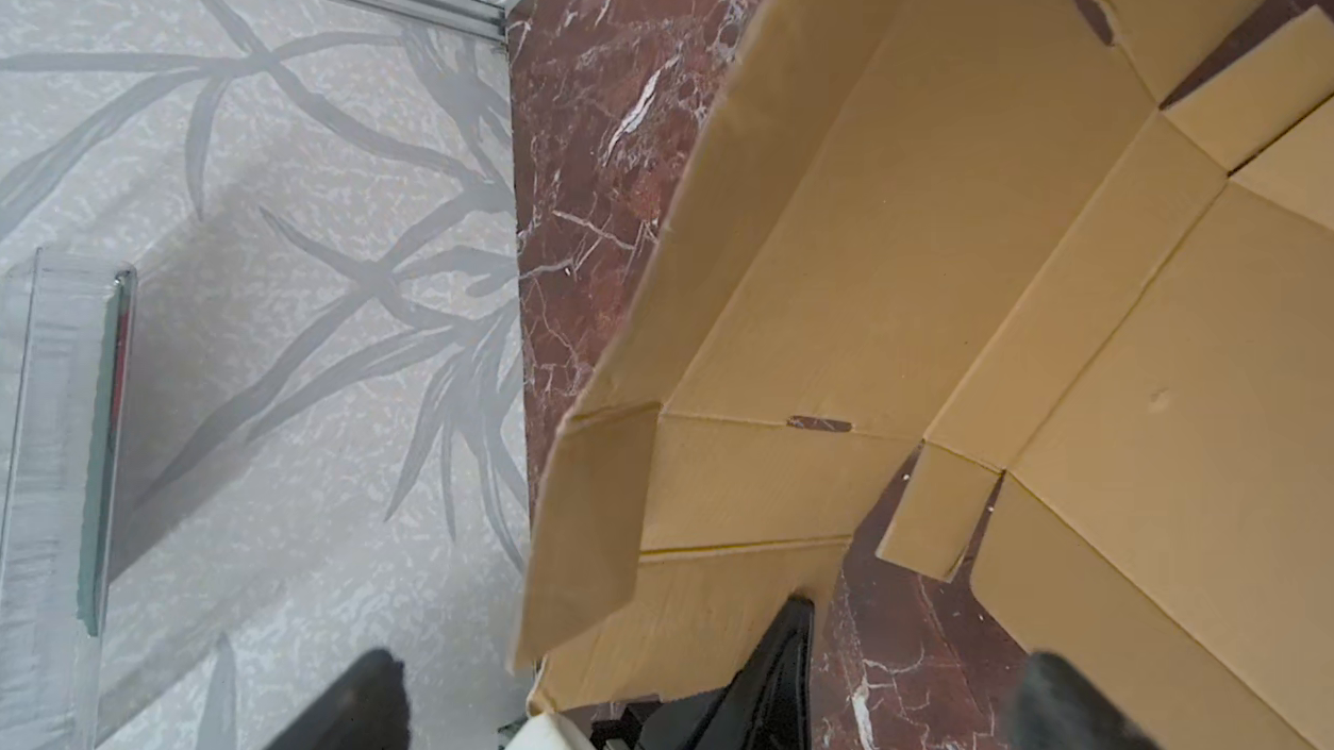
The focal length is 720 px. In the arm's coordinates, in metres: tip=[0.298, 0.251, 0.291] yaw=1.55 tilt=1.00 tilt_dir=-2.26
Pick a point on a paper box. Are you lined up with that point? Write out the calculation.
Paper box: at (1309, 404)
Going straight down, the gripper lands at: (1277, 468)
Offset right in the picture ≈ 0.010 m
Offset up in the picture ≈ 0.022 m
Picture right, in the arm's axes = (cos(yaw), sin(yaw)) = (cos(1.55), sin(1.55)) = (0.021, 1.000)
Picture up, in the arm's axes = (-sin(yaw), cos(yaw)) = (-1.000, 0.021)
Move = offset right × picture right + offset up × picture up = 0.010 × (0.021, 1.000) + 0.022 × (-1.000, 0.021) = (-0.022, 0.010) m
New position = tip + move = (0.298, 0.251) + (-0.022, 0.010) = (0.276, 0.261) m
Length of the move = √((-0.022)² + 0.010²) = 0.024 m
Lined up (within 0.02 m)? 0.024 ≥ 0.02, so no
